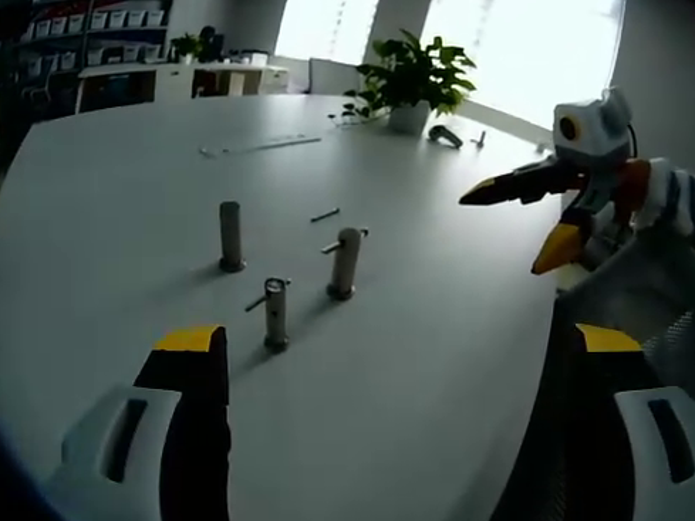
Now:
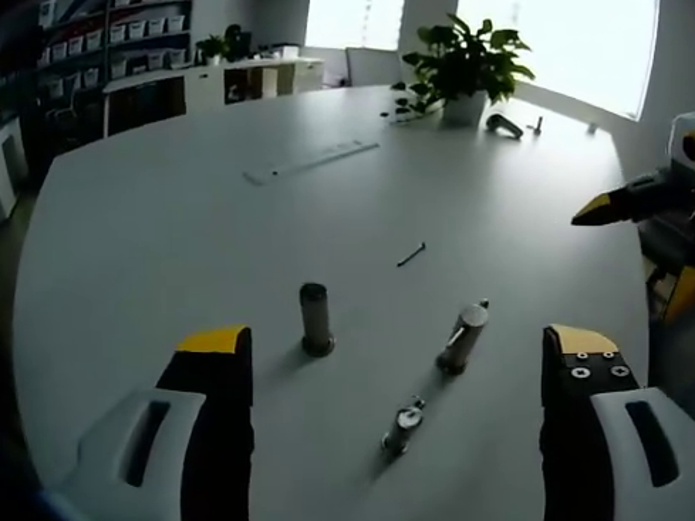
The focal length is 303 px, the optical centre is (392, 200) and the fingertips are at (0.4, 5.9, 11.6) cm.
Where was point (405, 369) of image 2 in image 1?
[299, 293]
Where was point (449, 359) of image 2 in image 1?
[335, 285]
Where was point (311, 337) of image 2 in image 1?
[226, 253]
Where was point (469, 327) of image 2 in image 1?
[346, 244]
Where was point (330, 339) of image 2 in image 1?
[243, 262]
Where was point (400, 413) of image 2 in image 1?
[268, 282]
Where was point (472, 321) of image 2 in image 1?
[349, 241]
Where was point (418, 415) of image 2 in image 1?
[283, 284]
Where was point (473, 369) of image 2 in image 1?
[360, 298]
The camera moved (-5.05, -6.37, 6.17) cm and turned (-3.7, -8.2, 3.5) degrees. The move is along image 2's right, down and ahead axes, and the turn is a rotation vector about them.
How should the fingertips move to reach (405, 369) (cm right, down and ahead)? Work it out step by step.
Same point in image 1: (299, 293)
Lens distortion: too large to triangulate
Depth ≈ 21.0 cm
Right of the camera ≈ 1.0 cm
Down from the camera ≈ 13.3 cm
Offset = (right, down, depth) - fingertips = (1.0, 13.3, 21.0) - (0.4, 5.9, 11.6) = (0.6, 7.4, 9.4) cm
Would the fingertips close on that exact spot? no
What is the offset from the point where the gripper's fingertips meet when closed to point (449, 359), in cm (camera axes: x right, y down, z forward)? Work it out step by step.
Same point in image 1: (335, 285)
Lens distortion: too large to triangulate
Depth ≈ 20.4 cm
Right of the camera ≈ 4.3 cm
Down from the camera ≈ 12.1 cm
Offset = (right, down, depth) - fingertips = (4.3, 12.1, 20.4) - (0.4, 5.9, 11.6) = (3.9, 6.2, 8.8) cm
Would the fingertips close on that exact spot? no
